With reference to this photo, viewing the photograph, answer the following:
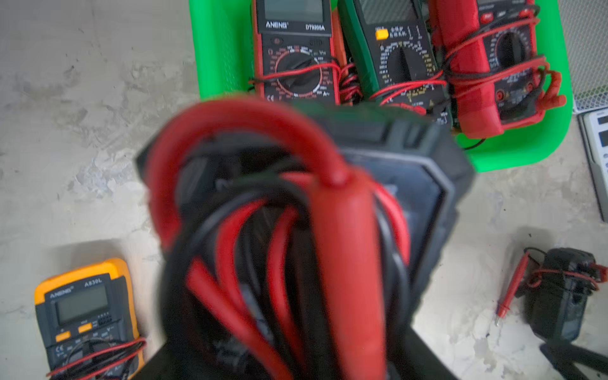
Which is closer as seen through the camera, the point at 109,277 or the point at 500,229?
the point at 109,277

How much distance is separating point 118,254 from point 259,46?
0.865 feet

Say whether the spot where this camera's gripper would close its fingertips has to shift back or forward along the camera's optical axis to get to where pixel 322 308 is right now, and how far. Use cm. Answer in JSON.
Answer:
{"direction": "back", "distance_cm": 4.8}

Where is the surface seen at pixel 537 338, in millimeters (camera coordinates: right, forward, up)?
(362, 316, -214)

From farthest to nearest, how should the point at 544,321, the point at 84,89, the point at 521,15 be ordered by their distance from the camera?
the point at 544,321 > the point at 84,89 > the point at 521,15

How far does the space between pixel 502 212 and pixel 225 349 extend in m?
0.42

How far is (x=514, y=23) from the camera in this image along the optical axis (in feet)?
0.62

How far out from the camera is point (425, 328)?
0.29 metres

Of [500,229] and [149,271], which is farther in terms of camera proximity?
[500,229]

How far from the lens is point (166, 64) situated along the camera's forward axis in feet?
0.85

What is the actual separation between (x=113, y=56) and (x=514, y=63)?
1.392 feet

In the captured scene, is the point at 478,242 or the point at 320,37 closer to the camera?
the point at 320,37

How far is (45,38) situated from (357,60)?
0.35 m

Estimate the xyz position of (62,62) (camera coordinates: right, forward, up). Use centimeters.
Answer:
(-26.5, 24.3, 13.1)

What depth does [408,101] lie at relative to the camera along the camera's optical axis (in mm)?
205

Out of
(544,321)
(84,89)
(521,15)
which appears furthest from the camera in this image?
(544,321)

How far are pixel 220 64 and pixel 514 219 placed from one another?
443 mm

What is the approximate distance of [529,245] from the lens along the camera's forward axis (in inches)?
12.64

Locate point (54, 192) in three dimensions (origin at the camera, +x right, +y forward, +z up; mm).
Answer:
(-267, 237, -9)

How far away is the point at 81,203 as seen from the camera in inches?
9.45

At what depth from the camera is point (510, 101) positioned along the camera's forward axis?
0.20 meters

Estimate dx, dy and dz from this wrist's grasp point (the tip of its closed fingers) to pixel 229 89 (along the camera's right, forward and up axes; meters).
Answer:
(-0.060, 0.103, 0.133)

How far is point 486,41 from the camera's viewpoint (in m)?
0.20

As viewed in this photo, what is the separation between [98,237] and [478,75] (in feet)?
1.40

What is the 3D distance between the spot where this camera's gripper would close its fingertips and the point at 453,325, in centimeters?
33.1

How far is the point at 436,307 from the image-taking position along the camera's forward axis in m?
0.29

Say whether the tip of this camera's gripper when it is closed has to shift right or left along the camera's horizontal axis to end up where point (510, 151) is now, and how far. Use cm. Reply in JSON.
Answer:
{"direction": "right", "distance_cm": 21.5}
